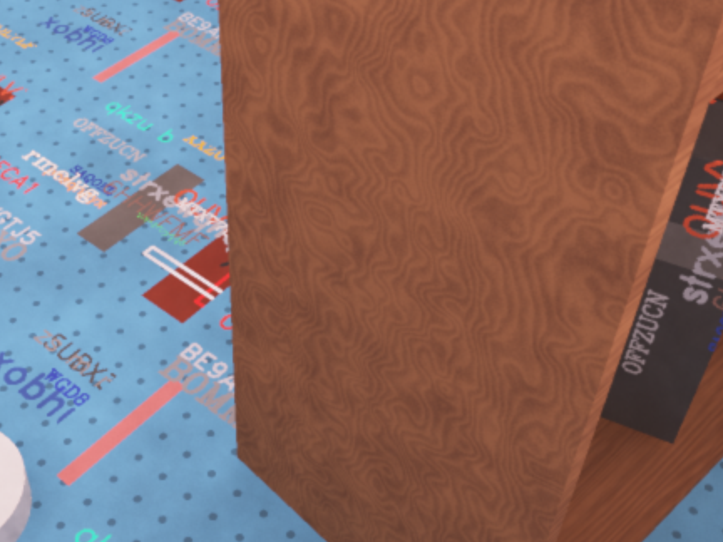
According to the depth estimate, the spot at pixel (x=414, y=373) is 14.0 inches from the camera.
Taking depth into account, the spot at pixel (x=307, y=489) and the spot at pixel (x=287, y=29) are 8.8 inches apart.
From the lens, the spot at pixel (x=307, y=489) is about 18.2 inches away.
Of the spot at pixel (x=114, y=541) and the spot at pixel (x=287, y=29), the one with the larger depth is the spot at pixel (x=114, y=541).
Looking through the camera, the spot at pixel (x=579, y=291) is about 11.0 inches away.
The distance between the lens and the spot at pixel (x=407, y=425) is 14.7 inches.
